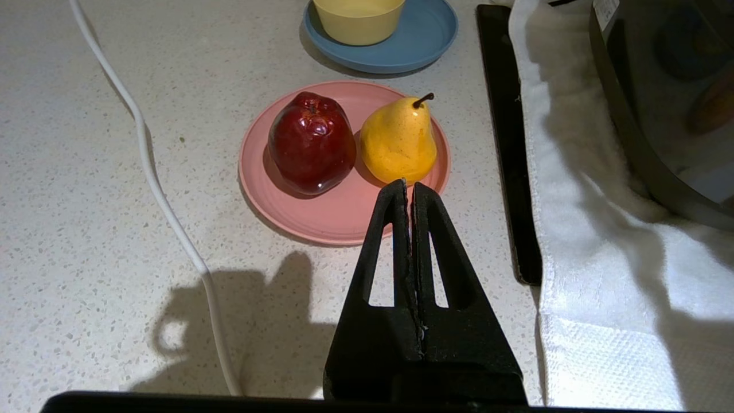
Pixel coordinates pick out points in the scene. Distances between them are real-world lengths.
point-to-point distance pixel 141,220–pixel 118,199:
3.4 cm
pixel 149,170/pixel 697,355 closer to camera:
pixel 697,355
pixel 41,135 distance to camera:
36.6 cm
